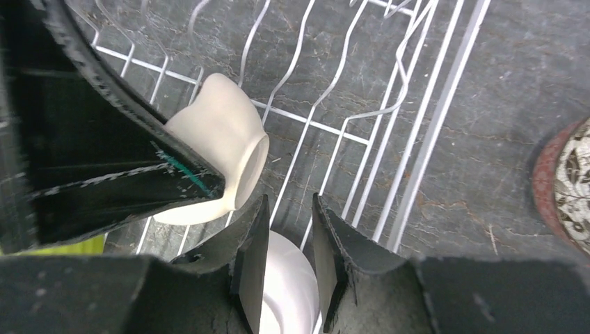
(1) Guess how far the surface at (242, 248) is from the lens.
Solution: Approximately 0.082 metres.
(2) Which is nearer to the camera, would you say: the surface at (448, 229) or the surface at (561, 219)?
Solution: The surface at (561, 219) is nearer.
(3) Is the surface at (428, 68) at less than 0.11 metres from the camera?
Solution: no
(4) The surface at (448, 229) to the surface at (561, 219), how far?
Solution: Around 0.075 metres, point to point.
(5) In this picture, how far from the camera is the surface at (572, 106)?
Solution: The camera is 0.253 metres from the surface at (572, 106).
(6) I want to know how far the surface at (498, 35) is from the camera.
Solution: Roughly 0.256 metres.
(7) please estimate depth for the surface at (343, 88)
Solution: Estimated at 0.258 metres.
